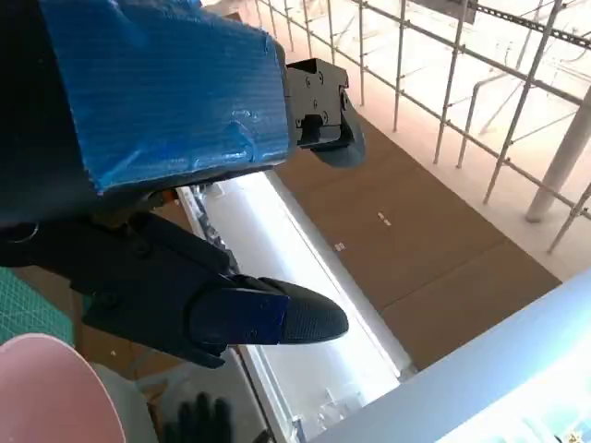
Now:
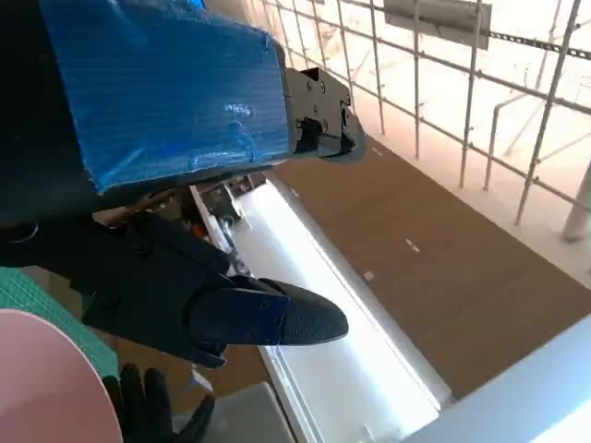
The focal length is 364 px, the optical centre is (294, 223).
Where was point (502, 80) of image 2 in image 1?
[485, 57]
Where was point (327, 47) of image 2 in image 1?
[311, 9]
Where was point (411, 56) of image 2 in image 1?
[396, 25]
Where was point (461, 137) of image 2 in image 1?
[439, 114]
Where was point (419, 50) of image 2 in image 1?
[405, 19]
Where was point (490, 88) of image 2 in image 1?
[473, 63]
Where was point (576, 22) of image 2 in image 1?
[563, 2]
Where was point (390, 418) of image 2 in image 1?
[351, 383]
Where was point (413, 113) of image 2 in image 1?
[394, 85]
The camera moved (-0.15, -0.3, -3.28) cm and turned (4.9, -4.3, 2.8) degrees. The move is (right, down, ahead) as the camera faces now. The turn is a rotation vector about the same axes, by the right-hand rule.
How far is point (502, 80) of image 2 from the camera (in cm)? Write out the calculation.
Match in image 1: (485, 57)
Lens distortion: small
With the camera's turn undone = (485, 57) rotated by (-4.9, 4.3, -2.8) degrees = (506, 78)
Disparity in x = 506 − 502 = 4 px, too small to triangulate
Depth ≈ 250.0 cm
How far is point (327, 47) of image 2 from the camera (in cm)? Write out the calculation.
Match in image 1: (311, 9)
Lens distortion: small
With the camera's turn undone = (311, 9) rotated by (-4.9, 4.3, -2.8) degrees = (328, 47)
Disparity in x = 328 − 327 = 1 px, too small to triangulate
Depth ≈ 398.5 cm
